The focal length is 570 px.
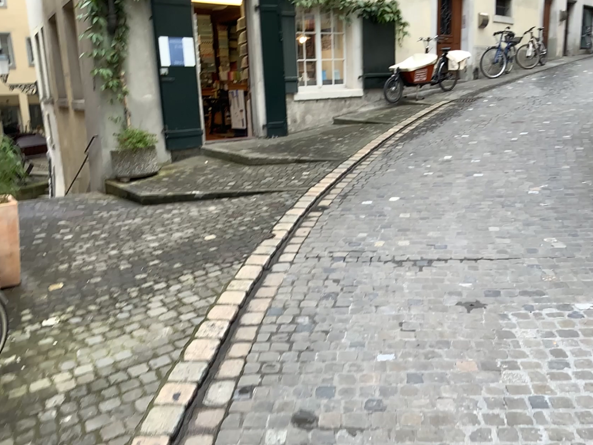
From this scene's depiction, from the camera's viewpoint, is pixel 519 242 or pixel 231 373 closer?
pixel 231 373

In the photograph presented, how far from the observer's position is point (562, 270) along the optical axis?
3.67m

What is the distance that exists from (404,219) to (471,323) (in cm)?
196

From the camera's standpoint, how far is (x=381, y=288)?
3658mm

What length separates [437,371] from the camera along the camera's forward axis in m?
2.68

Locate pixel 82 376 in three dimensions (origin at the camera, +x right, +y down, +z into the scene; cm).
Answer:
(-106, 77, 285)

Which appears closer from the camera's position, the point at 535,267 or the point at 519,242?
the point at 535,267

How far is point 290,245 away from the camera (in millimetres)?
4603

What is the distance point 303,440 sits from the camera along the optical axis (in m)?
2.29

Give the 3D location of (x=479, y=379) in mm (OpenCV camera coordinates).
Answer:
(837, 715, 2587)

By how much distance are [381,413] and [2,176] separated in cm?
330

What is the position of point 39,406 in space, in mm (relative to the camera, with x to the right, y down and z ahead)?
(-1175, 839, 2633)

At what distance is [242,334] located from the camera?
320 cm

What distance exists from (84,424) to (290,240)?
8.31 ft

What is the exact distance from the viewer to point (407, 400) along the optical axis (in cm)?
249

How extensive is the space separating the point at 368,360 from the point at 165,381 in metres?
0.99

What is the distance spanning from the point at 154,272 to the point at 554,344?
2.70 meters

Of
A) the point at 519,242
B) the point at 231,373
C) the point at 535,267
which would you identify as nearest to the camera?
the point at 231,373

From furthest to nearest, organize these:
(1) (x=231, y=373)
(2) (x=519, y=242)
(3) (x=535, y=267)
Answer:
(2) (x=519, y=242) → (3) (x=535, y=267) → (1) (x=231, y=373)

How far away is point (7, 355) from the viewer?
10.3 feet

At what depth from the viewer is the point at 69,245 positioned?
4.99 meters

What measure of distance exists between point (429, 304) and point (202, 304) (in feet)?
4.54
